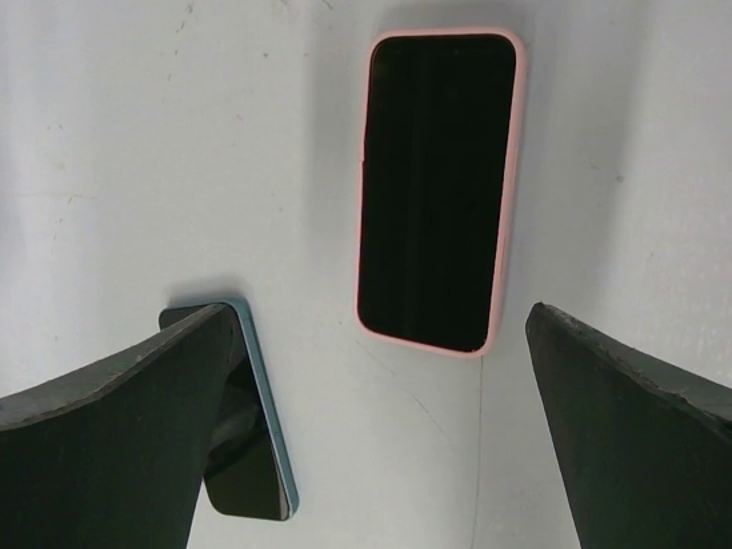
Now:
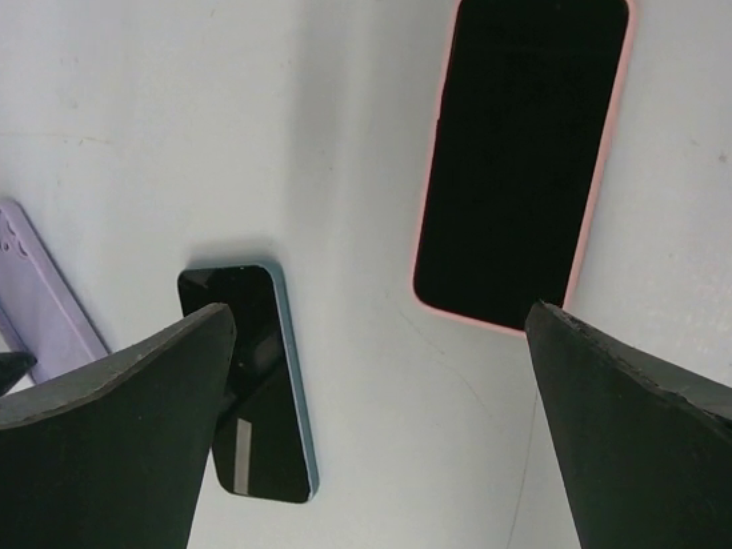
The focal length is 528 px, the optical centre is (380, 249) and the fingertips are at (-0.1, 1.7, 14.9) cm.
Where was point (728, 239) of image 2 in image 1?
[634, 253]
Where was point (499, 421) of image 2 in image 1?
[451, 437]
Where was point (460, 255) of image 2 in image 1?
[396, 283]
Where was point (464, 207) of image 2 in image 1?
[394, 238]
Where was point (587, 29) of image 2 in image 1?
[482, 72]
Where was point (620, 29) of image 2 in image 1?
[511, 70]
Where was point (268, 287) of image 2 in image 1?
[236, 321]
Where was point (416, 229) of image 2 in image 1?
[356, 259]
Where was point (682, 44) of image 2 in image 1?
[570, 78]
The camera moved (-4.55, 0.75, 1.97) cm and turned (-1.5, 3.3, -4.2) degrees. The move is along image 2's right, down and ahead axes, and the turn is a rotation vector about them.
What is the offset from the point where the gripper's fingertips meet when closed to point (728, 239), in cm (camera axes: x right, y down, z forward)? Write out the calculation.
Match in image 1: (634, 253)
Lens distortion: small
Corrected for the turn = (634, 253) rotated by (1.5, -3.3, 4.2) degrees = (597, 256)
Shift in x = 597 - 728 = -131 px
Pixels from centre = 597 - 380 = 217 px
Depth = (focal length · move right - pixels from centre · move ahead) / shift = (528 · (-4.55) - 217 · 1.97) / (-131) = (-2402.4 - 427.49) / (-131) = -2829.89 / (-131) = 21.6 cm
Right of the camera ≈ 14.5 cm
Down from the camera ≈ -0.4 cm
Offset = (right, down, depth) - fingertips = (14.5, -0.4, 21.6) - (-0.1, 1.7, 14.9) = (14.6, -2.1, 6.7) cm
If I closed now, would that point be between the fingertips? no
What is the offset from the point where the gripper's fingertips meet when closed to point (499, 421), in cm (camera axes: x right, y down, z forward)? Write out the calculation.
Match in image 1: (451, 437)
Lens distortion: small
Corrected for the turn = (451, 437) rotated by (1.5, -3.3, 4.2) degrees = (407, 424)
Shift in x = 407 - 499 = -92 px
Pixels from centre = 407 - 380 = 27 px
Depth = (focal length · move right - pixels from centre · move ahead) / shift = (528 · (-4.55) - 27 · 1.97) / (-92) = (-2402.4 - 53.19) / (-92) = -2455.59 / (-92) = 26.7 cm
Right of the camera ≈ 6.1 cm
Down from the camera ≈ 8.8 cm
Offset = (right, down, depth) - fingertips = (6.1, 8.8, 26.7) - (-0.1, 1.7, 14.9) = (6.2, 7.1, 11.8) cm
If I closed now, would that point be between the fingertips? no
